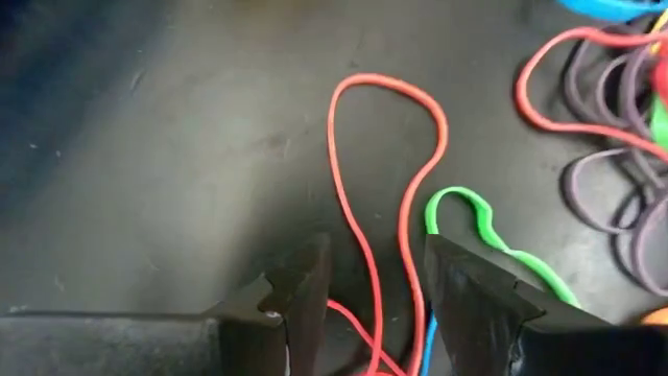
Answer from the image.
viewer distance to pixel (275,352) ... 7 cm
pixel (509,259) range from camera ... 12 cm
sensor-to-pixel (477,20) distance ... 13 cm
greater camera distance (pixel (410,104), pixel (275,346)) ... pixel (410,104)
pixel (144,305)/pixel (550,238) farther from lens ... pixel (550,238)
point-to-point distance pixel (410,104)–pixel (144,305) ... 11 cm
